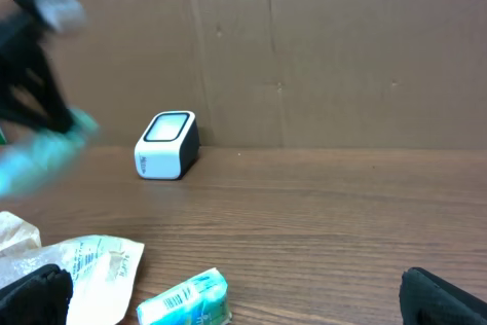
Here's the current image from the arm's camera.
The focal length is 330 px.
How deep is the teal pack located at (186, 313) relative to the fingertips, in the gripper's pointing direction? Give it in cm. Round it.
12 centimeters

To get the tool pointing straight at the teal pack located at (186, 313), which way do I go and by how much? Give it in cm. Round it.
5 centimeters left; 15 centimeters down

